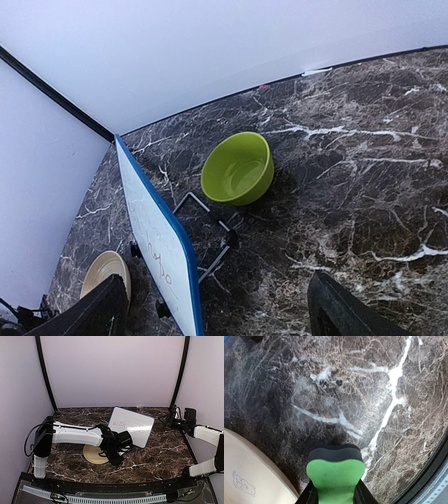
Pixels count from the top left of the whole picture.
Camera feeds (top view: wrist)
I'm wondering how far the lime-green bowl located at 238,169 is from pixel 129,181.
around 17.0cm
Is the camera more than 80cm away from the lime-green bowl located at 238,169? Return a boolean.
false
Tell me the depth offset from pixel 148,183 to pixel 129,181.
around 9.7cm
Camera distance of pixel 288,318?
around 22.3cm
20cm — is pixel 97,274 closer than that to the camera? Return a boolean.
false
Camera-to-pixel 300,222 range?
around 28.1cm
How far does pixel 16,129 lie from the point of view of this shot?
around 67.1cm
